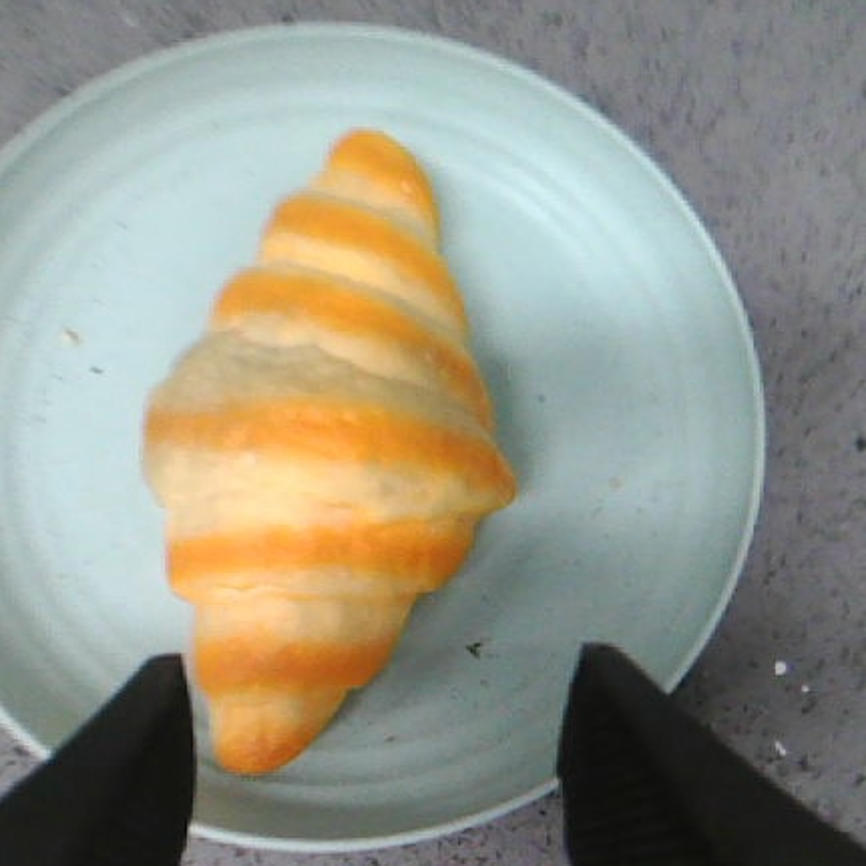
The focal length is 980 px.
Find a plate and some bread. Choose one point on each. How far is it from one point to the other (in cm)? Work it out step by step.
Plate: pixel (83, 256), depth ~ 26.7 cm
Bread: pixel (324, 465), depth ~ 20.7 cm
Difference across the image ~ 8.9 cm
Depth difference = 26.7 - 20.7 = 6.0 cm
Distance = sqrt(difference across the image**2 + depth difference**2) = sqrt(8.9**2 + 6.0**2) = 10.7 cm
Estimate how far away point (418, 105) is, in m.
0.277
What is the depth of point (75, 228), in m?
0.267
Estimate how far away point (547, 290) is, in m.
0.274
